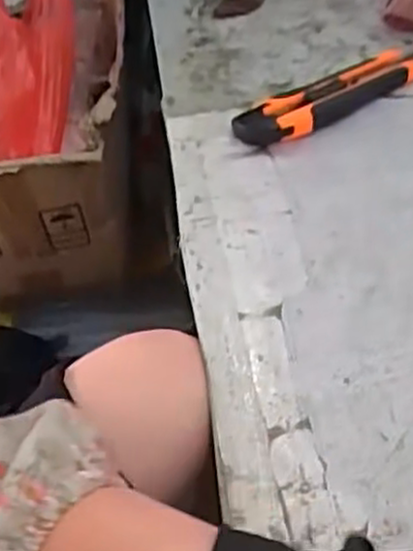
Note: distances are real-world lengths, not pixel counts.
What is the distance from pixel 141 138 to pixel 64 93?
12.6cm

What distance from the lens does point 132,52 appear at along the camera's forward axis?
2.798 ft

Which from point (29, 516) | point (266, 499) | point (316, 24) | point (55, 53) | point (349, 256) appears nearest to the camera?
point (29, 516)

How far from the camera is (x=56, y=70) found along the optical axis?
0.952 metres

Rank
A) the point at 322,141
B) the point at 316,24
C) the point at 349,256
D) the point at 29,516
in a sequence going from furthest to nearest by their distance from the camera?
the point at 316,24 → the point at 322,141 → the point at 349,256 → the point at 29,516

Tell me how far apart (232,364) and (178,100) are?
0.255 meters

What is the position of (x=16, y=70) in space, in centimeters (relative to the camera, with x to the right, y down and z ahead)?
(-20.6, -21.9, 84.7)

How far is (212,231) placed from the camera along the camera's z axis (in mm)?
474

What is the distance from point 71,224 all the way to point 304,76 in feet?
0.984

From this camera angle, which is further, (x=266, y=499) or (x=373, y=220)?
(x=373, y=220)

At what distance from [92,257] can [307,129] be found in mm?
352

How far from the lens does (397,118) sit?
54.3 cm

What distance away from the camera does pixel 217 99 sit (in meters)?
0.578

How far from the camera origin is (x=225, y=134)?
54.2 cm

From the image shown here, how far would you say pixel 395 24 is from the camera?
0.599 metres

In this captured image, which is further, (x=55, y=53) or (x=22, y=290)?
(x=55, y=53)

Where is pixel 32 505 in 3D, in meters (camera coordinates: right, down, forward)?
(-0.068, 0.090, 0.282)

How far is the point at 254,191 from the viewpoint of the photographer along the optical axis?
19.44 inches

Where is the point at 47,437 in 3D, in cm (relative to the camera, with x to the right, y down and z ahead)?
(-6.5, 6.6, 29.8)

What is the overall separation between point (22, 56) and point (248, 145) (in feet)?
1.330

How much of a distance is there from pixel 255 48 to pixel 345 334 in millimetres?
293

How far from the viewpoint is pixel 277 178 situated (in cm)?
51.0

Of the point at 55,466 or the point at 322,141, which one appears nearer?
the point at 55,466
